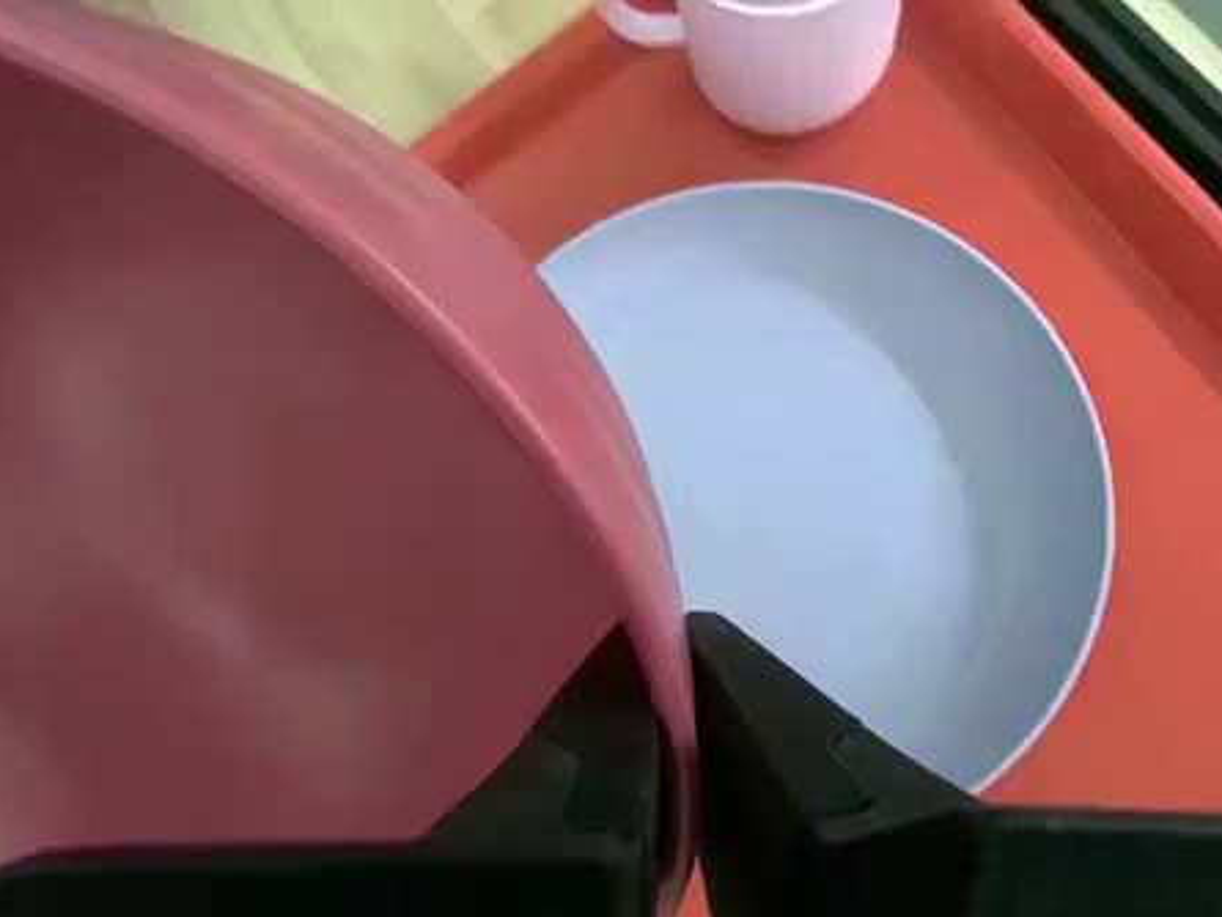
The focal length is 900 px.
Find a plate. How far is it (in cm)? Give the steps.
Pixel: (847, 380)
Edges: (750, 184), (1005, 768)
Size in the image = √((1005 - 750)² + (768 - 184)²) = 637 px
Physical size ≈ 23.3 cm
Distance from the camera = focal length × physical size / size in the image = 900 × 23.3 / 637 = 32.9 cm
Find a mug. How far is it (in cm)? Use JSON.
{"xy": [792, 56], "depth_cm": 33.8}
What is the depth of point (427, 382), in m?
0.12
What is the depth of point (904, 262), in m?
0.34
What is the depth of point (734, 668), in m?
0.09
